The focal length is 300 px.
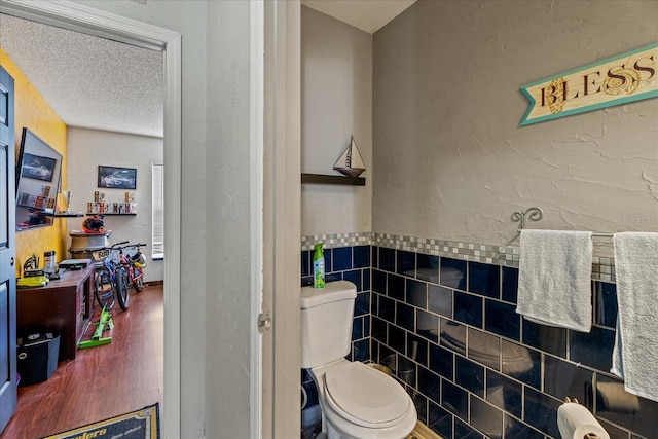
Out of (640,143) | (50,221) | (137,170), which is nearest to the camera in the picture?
(640,143)

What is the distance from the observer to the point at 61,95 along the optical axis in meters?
3.15

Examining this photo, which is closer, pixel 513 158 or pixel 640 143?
pixel 640 143

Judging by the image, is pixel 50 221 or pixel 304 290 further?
pixel 50 221

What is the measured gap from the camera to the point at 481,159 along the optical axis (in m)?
1.41

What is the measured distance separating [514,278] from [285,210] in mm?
1049

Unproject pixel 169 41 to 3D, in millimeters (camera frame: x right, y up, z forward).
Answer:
(-724, 806, 1351)

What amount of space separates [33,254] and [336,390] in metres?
3.19

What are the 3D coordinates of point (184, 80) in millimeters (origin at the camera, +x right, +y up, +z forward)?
(-679, 653, 1402)

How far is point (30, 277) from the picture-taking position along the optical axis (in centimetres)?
247

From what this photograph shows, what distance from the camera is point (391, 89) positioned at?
6.15 ft

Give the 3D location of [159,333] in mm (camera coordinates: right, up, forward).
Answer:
(-1811, -1222, 3193)

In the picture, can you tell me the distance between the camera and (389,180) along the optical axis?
189 centimetres

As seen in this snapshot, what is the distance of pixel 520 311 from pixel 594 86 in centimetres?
86

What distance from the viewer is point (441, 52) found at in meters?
1.60

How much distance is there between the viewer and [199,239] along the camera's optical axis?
4.75 ft

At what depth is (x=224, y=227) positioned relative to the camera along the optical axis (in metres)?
1.15

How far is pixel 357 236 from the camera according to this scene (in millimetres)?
1959

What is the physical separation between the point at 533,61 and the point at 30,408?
11.4 ft

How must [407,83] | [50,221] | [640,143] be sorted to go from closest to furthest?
[640,143] < [407,83] < [50,221]

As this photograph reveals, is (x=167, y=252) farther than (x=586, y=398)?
Yes

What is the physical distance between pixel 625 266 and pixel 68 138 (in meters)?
5.90

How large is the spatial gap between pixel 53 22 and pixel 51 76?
2122 mm
